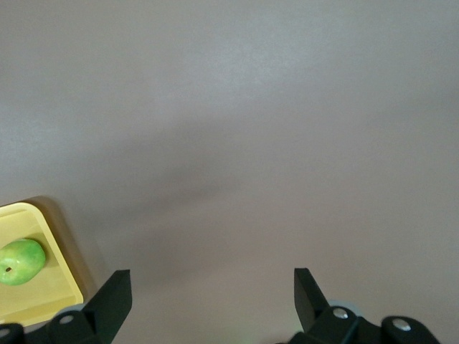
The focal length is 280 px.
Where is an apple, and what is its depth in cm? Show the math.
Pixel: (20, 261)
Edge pixels: (23, 239), (23, 283)
Size in pixels = 283 - 239 = 44 px
Actual size ≈ 8.3 cm
Distance = focal length * actual size / size in pixels = 280 * 8.3 / 44 = 52.8 cm
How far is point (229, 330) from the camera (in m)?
0.666
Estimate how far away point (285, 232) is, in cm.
60.5
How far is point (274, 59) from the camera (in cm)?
50.9
